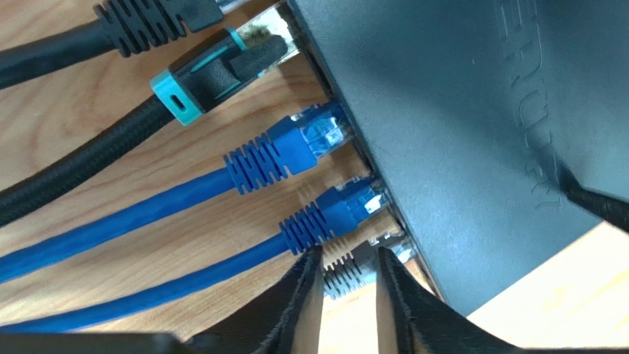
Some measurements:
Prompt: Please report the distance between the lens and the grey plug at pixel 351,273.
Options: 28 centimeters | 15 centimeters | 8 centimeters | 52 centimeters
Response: 15 centimeters

